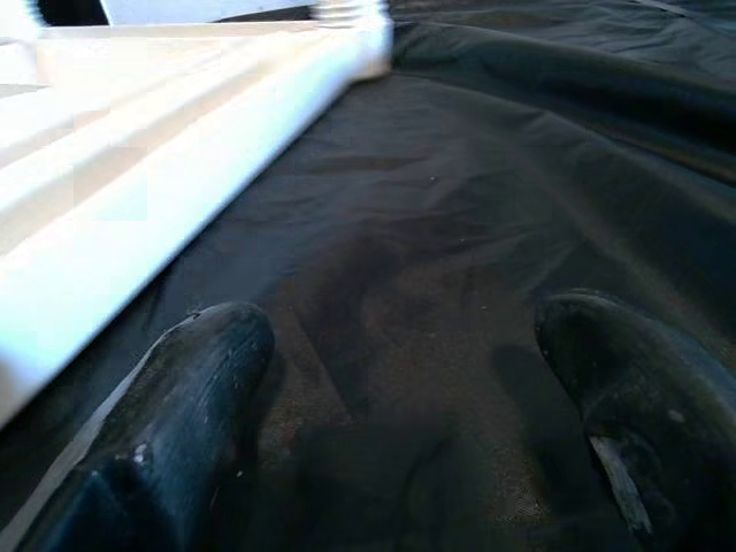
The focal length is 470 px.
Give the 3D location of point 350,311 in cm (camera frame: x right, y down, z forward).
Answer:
(-0.6, 1.3, 14.4)

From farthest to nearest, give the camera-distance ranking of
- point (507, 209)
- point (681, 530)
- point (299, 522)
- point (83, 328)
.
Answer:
point (507, 209)
point (83, 328)
point (299, 522)
point (681, 530)

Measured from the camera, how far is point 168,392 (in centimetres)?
6.5

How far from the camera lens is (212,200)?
0.591 ft

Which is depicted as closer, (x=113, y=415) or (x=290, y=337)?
(x=113, y=415)

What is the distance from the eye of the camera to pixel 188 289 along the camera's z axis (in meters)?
0.154

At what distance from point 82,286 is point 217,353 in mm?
74

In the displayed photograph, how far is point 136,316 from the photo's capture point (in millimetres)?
145

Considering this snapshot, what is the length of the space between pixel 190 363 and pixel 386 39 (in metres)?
0.313

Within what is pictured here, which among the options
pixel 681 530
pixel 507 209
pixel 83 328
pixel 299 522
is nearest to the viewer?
pixel 681 530

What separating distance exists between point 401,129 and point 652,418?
217 millimetres

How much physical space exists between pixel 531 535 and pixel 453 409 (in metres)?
0.032

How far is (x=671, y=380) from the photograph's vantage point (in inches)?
2.55

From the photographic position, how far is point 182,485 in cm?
6.4

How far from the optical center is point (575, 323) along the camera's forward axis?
0.087m

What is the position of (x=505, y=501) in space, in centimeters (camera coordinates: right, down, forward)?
(2.8, 4.8, 9.5)

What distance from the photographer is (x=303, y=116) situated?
0.247m

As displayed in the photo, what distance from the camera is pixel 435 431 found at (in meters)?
0.110

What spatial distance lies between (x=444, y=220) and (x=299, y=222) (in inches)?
2.24

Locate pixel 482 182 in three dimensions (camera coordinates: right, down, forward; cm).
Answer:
(5.0, -3.8, 20.5)

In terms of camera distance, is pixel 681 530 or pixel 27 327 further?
pixel 27 327

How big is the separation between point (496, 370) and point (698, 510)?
0.064m

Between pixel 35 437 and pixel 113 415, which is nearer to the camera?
pixel 113 415
